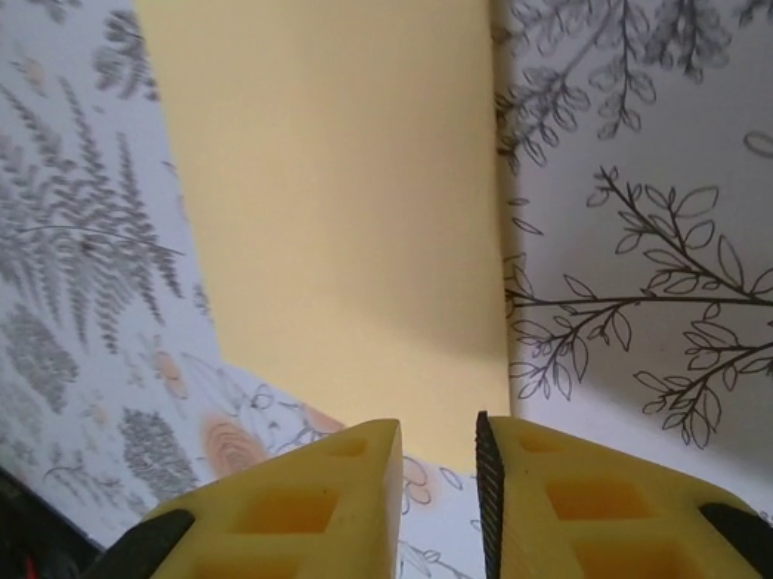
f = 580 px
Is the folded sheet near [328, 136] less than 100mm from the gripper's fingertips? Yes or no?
yes
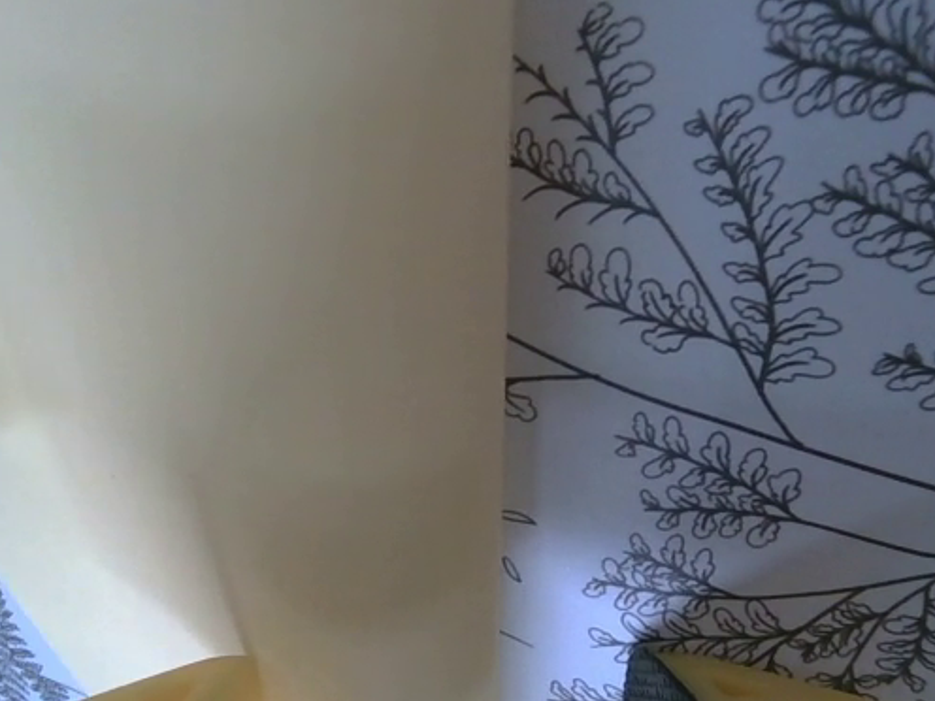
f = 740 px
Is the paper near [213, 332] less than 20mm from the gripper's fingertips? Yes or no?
no
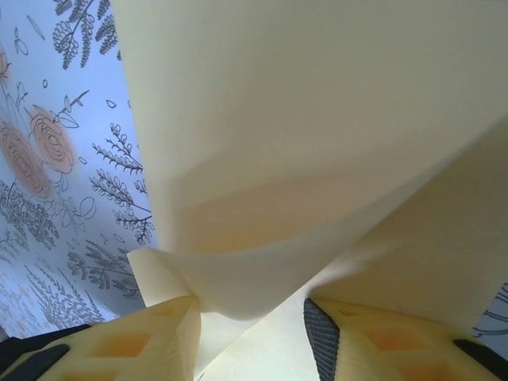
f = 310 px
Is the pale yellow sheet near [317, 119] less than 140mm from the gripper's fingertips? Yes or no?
yes
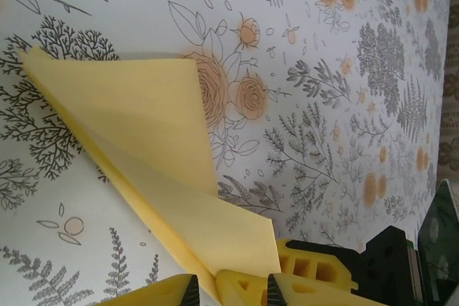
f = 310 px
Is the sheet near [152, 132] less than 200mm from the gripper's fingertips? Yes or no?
yes
